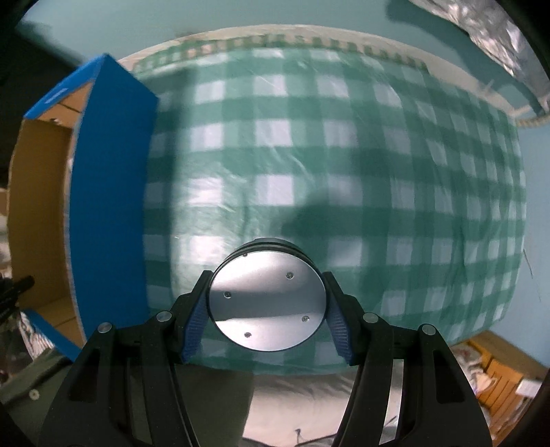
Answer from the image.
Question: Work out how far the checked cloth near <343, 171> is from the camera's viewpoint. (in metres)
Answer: 0.197

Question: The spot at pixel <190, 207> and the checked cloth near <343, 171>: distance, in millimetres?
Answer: 160

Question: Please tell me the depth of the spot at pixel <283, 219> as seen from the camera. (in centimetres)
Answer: 20.3

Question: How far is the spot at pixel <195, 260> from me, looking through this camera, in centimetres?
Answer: 21.2

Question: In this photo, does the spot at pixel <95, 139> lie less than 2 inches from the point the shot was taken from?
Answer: No

